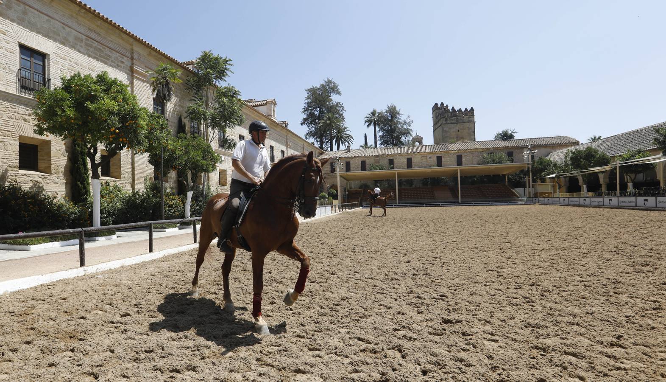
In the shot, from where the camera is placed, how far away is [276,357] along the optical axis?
110 inches

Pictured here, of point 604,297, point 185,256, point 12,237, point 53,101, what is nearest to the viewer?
point 604,297

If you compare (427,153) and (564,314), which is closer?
(564,314)

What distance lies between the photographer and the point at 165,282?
514 cm

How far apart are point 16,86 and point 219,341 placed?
14274 millimetres

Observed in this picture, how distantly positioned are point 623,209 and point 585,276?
1791 centimetres

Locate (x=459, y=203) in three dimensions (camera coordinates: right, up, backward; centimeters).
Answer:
(1397, -143, -3481)

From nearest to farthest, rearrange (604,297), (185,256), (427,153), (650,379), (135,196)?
(650,379) < (604,297) < (185,256) < (135,196) < (427,153)

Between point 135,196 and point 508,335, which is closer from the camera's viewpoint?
point 508,335

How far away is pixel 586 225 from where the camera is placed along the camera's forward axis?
11.1 meters

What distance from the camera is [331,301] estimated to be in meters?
4.24

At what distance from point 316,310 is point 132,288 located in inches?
115

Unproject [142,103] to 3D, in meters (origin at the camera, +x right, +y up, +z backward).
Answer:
(-10.18, 4.68, -16.84)

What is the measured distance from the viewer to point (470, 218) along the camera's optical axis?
15.9 meters

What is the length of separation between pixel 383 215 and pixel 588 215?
10.8 m

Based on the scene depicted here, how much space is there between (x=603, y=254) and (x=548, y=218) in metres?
9.18

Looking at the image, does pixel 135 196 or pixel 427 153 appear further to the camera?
pixel 427 153

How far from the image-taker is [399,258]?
22.6 feet

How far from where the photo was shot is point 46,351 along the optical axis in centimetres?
287

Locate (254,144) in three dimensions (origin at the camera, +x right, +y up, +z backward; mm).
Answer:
(-1016, 599, -4102)

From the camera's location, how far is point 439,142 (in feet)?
232

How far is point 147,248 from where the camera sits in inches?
320

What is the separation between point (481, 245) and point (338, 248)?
3645 mm
